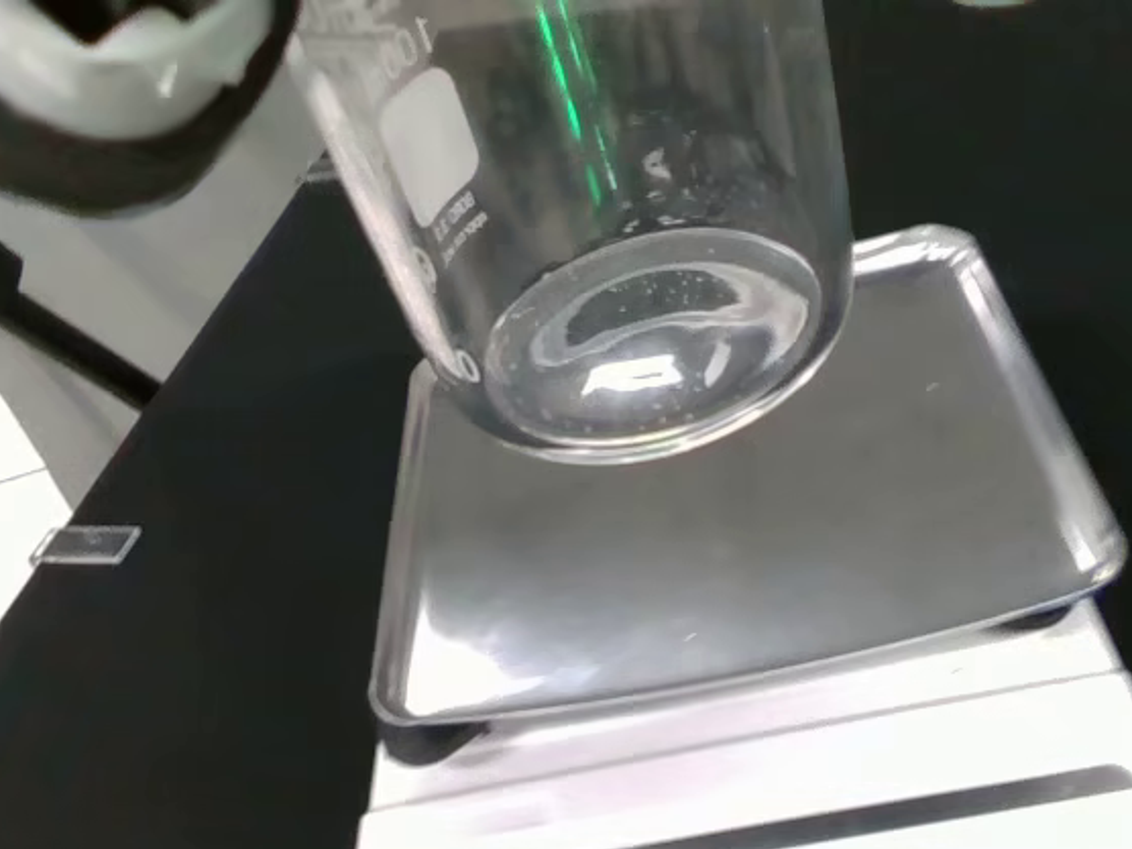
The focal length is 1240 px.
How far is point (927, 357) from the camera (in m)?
0.365
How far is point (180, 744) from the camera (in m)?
0.409
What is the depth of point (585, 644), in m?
0.319
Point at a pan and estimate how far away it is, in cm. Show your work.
Location: (733, 538)
Opposite edges: (385, 583), (1052, 398)
Apparent size = √((1052 - 385)² + (583 - 398)²) = 692 px
Real size ≈ 18.9 cm
Distance = focal length × real size / apparent size = 1240 × 18.9 / 692 = 33.9 cm
